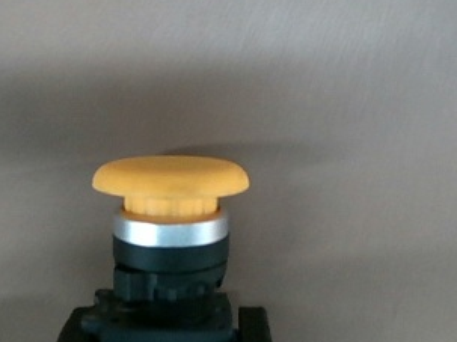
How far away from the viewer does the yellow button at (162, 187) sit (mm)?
145

